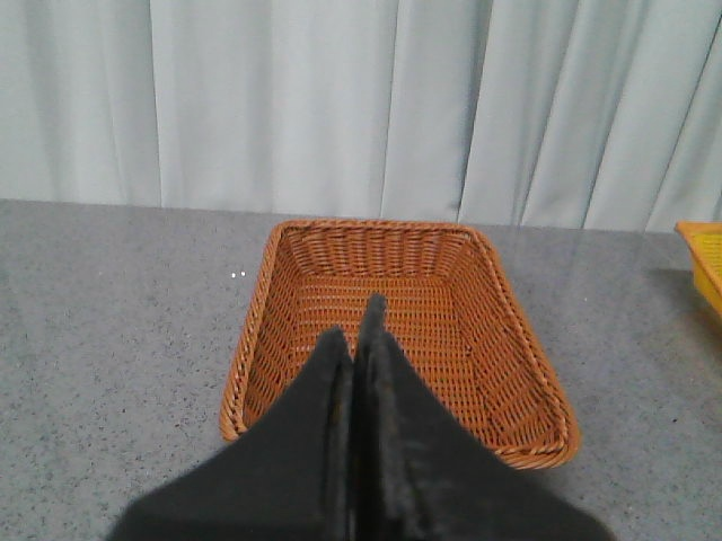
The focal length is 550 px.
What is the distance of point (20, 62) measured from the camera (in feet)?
2.309

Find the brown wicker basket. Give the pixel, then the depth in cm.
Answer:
(496, 327), 50.6 cm

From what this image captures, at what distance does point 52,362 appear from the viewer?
50.4 centimetres

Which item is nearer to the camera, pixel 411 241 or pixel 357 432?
pixel 357 432

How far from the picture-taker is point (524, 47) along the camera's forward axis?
69.9 cm

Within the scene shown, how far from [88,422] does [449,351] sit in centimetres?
31.5

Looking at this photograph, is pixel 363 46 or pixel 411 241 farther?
pixel 363 46

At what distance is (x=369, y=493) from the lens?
0.081 metres

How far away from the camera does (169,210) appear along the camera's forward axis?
79.7cm

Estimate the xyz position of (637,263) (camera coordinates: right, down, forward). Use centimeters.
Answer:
(36.7, 2.4, 74.0)

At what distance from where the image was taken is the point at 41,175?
77.8 cm

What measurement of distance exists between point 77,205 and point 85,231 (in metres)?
0.090

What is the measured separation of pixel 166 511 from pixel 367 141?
0.721m

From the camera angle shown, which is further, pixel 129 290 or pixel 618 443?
pixel 129 290

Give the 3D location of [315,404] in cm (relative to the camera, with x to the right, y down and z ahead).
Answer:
(-0.7, 2.4, 8.5)

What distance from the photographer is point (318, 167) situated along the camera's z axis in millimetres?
780

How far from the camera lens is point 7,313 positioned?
1.840 feet

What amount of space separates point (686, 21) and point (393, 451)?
80.0cm
